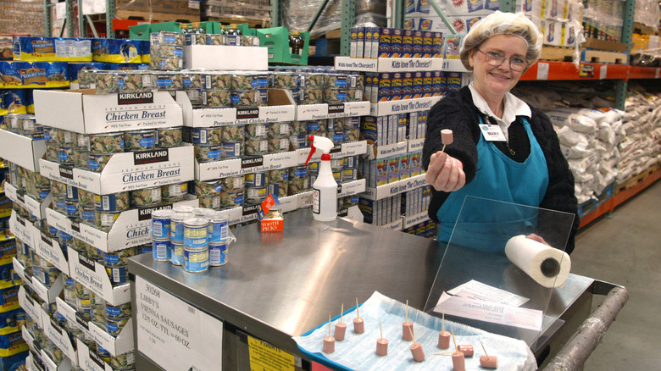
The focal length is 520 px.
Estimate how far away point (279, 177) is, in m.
2.549
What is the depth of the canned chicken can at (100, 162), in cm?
195.4
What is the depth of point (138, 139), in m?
2.053
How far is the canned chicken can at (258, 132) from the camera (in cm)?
242.0
